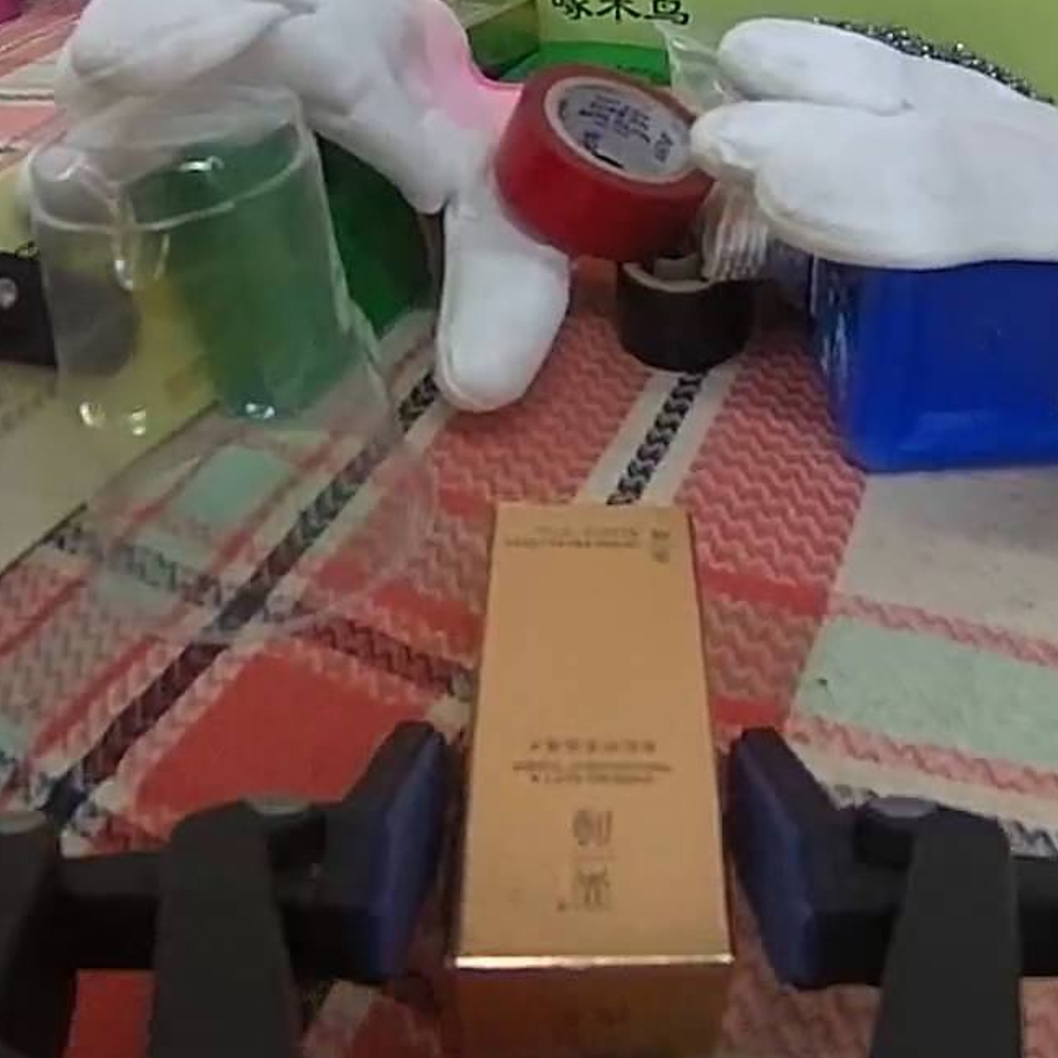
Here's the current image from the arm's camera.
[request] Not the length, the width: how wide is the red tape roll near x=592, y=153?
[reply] ~4.4 centimeters.
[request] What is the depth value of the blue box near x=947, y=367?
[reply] ~21.5 centimeters.
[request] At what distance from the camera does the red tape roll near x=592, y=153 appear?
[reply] ~24.9 centimeters.
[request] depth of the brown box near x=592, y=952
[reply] ~11.0 centimeters.
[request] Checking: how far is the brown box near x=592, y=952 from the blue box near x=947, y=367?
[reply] ~13.9 centimeters.
